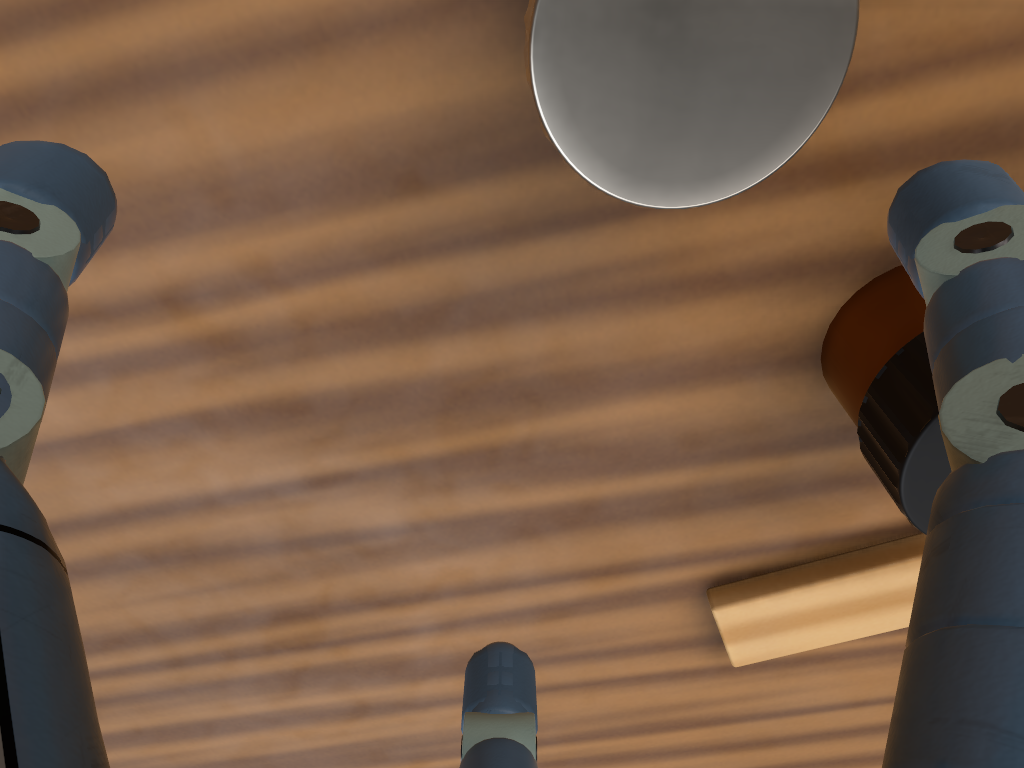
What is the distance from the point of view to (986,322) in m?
0.08

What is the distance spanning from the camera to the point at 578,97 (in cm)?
13.9

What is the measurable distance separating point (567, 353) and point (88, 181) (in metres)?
0.16

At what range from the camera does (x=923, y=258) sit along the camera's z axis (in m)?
0.09

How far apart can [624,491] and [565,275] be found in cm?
9.8

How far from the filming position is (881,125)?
0.20 meters

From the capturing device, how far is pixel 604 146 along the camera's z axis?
0.14 metres

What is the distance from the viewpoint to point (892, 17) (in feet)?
0.61

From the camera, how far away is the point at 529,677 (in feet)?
0.56

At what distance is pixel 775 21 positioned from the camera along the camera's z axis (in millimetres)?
132

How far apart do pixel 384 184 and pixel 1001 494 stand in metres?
0.18

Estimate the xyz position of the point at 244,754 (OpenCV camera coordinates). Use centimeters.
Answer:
(-14.9, 20.6, 38.3)

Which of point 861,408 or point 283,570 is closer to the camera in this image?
point 861,408

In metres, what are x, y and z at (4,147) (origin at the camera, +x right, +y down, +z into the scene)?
(-0.075, -0.035, 0.102)

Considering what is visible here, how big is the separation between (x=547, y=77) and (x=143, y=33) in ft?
0.40

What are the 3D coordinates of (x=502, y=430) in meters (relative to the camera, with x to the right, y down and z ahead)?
(-0.004, 0.018, 0.261)

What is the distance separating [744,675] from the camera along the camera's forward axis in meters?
0.34

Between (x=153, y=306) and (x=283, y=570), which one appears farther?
(x=283, y=570)

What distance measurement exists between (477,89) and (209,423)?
6.16 inches

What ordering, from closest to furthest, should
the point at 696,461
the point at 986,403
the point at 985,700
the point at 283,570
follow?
the point at 985,700 → the point at 986,403 → the point at 696,461 → the point at 283,570

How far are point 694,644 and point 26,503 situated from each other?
0.32 metres

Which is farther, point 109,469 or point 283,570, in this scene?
point 283,570

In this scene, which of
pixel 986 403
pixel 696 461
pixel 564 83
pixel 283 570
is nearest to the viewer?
pixel 986 403
